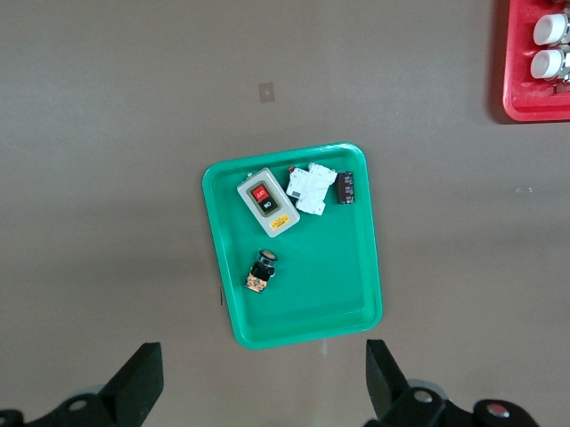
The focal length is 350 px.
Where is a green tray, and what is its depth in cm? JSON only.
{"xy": [321, 294], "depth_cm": 62.4}
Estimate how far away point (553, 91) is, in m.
0.570
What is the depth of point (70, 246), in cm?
58.7
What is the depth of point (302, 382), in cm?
66.0
